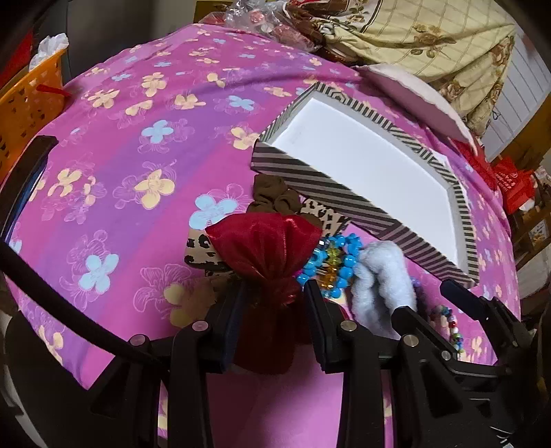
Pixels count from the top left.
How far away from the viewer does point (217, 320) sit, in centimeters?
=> 8.0 centimeters
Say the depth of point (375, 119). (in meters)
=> 0.299 meters
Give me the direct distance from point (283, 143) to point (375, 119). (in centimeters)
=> 19.7 centimeters
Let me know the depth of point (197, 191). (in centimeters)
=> 17.8 centimeters
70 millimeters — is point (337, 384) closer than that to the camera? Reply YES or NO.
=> NO
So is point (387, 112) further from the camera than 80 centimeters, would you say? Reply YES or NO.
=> NO
